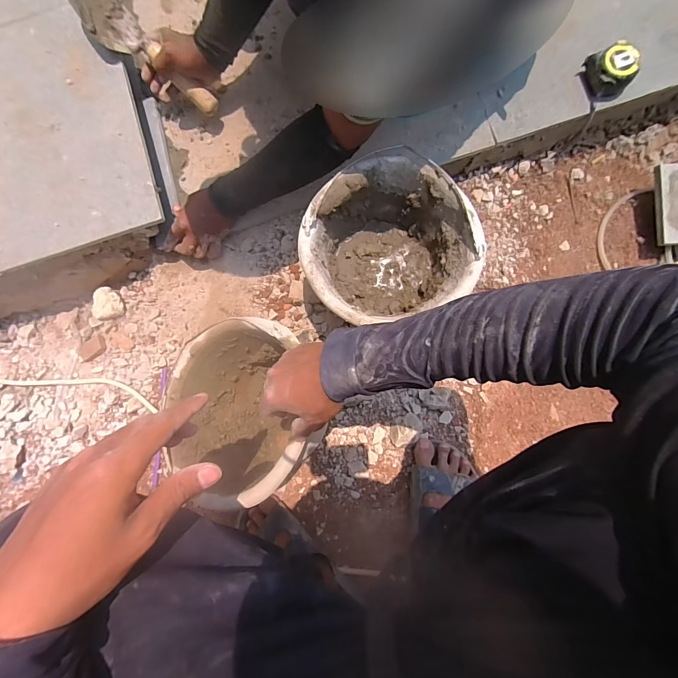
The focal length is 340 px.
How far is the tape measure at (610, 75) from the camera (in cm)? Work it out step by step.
Endpoints: (583, 85), (641, 56)
Physical size ≈ 11.5 cm
Size in pixels = √((641 − 583)² + (85 − 56)²) = 65 px
Depth = focal length × physical size / size in pixels = 340 × 11.5 / 65 = 60.2 cm
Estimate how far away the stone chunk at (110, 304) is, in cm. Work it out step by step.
Endpoints: (107, 286), (107, 320)
Physical size ≈ 7.0 cm
Size in pixels = 320 − 286 = 34 px
Depth = focal length × physical size / size in pixels = 340 × 7.0 / 34 = 70.0 cm
